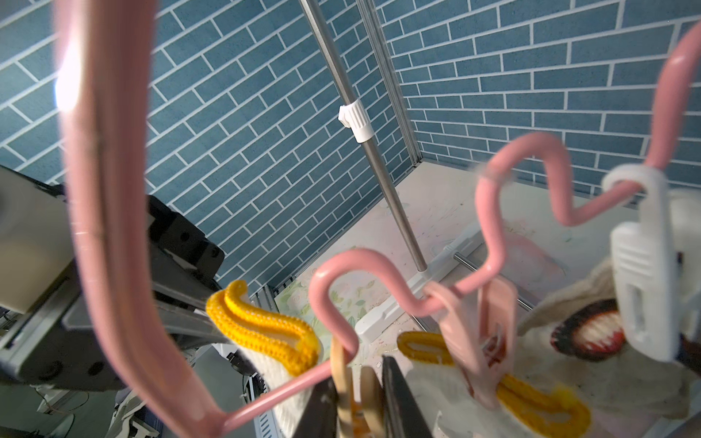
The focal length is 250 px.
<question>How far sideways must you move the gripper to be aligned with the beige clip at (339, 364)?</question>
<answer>0.005 metres left</answer>
